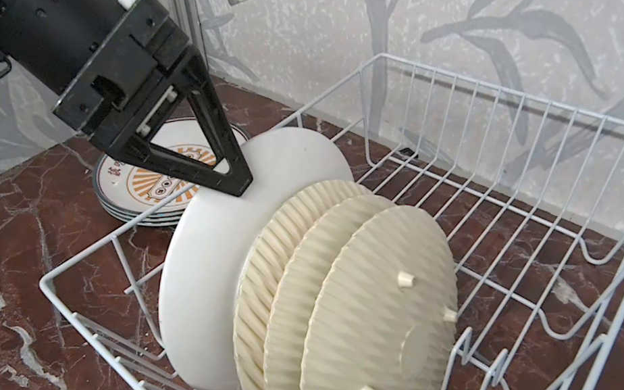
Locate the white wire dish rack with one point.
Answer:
(531, 105)

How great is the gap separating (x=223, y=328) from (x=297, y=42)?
531 mm

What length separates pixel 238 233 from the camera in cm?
29.1

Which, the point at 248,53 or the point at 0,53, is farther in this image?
the point at 248,53

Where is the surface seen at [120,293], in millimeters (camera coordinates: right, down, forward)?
(-201, 97, 465)

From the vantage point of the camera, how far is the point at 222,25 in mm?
831

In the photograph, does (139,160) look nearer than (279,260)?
Yes

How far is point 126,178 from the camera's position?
1.921ft

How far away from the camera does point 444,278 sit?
330 millimetres

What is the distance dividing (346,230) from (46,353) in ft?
1.074

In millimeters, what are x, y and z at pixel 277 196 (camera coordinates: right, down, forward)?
(-23, 2, 304)

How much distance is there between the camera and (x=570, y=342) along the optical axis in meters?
0.402

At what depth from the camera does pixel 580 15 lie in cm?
47.4

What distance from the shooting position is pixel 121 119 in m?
0.223

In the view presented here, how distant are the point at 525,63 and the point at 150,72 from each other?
441 millimetres

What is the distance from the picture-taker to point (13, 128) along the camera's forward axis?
70.6 centimetres

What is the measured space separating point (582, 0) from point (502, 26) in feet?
0.257

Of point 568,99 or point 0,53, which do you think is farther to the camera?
point 568,99
